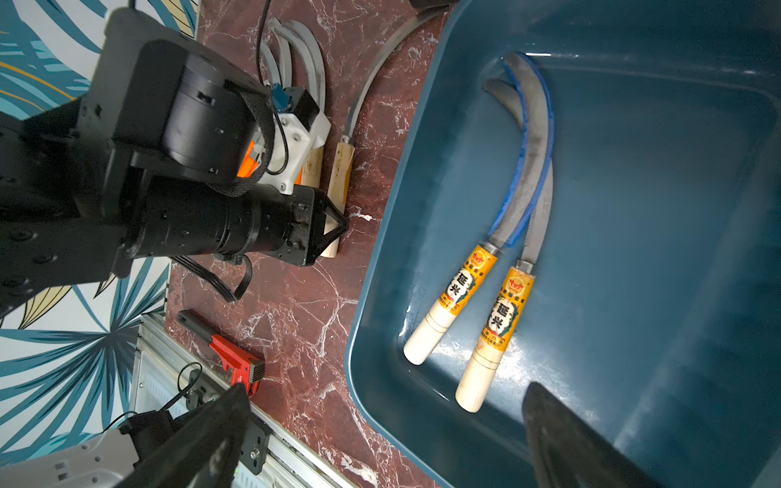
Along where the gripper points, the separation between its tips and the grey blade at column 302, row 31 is 38.1 centimeters.
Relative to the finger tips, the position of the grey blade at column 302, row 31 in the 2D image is higher.
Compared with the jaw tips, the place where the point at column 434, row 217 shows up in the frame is higher.
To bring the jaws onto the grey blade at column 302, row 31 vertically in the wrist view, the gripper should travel 15.7 centimeters up.
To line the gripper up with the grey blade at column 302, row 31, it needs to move 11.2 centimeters to the left.
